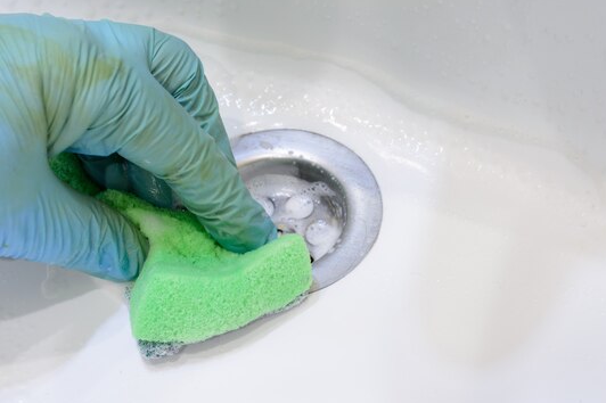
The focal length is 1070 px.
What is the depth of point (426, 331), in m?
0.353
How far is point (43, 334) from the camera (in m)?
0.351
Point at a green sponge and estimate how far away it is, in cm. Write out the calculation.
Pixel: (199, 272)
Opposite edges: (51, 165), (284, 306)
Size in the image = √((284 − 51)² + (306 − 165)²) = 272 px
Real size ≈ 8.9 cm
Depth = focal length × real size / size in the image = 1070 × 8.9 / 272 = 35.0 cm
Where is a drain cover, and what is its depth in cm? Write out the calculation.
Pixel: (313, 195)
Opposite edges: (258, 132), (366, 254)
Size in the image = √((366 − 258)² + (254 − 132)²) = 163 px
Real size ≈ 6.1 cm
Depth = focal length × real size / size in the image = 1070 × 6.1 / 163 = 40.0 cm
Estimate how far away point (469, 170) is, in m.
0.392
